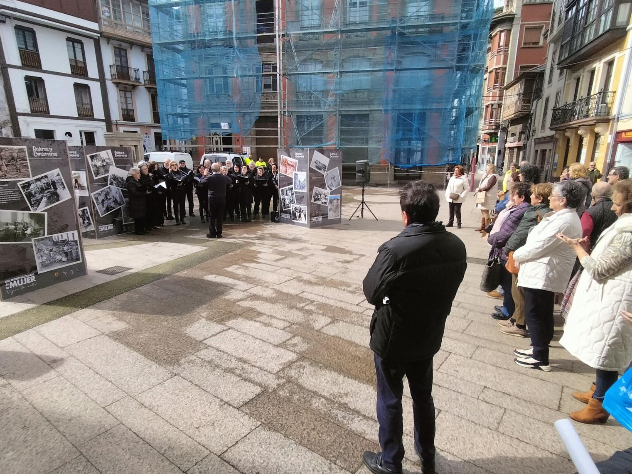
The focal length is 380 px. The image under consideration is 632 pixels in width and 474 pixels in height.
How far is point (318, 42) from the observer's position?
19254mm

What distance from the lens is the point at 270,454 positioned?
2423 mm

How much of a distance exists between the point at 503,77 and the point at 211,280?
4546 cm

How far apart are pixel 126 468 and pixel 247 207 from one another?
9.07m

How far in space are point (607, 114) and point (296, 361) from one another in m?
18.9

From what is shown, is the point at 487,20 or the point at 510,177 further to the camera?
the point at 487,20

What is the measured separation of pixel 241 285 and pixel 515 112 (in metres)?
34.9

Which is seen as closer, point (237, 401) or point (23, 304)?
point (237, 401)

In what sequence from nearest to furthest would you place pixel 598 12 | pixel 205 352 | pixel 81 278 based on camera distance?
pixel 205 352 → pixel 81 278 → pixel 598 12

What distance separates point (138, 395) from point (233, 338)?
1.18 metres

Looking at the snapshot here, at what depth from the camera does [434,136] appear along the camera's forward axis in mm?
18591

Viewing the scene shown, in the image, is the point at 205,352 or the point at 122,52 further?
the point at 122,52

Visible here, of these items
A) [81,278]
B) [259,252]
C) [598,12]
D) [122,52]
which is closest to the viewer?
[81,278]

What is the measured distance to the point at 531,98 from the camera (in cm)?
3134

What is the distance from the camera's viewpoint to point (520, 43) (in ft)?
116

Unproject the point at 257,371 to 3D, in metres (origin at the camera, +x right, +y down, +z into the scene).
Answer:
(-0.55, 1.25, 3.41)

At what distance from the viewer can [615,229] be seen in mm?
2636

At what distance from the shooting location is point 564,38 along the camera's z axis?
22.2 m

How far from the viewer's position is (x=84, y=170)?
8.25 m

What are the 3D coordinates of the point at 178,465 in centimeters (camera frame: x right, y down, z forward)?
(-88, 146, 231)

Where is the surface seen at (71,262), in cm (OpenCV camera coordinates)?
(-380, 41, 573)

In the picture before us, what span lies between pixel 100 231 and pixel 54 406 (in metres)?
6.96

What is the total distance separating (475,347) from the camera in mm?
3937
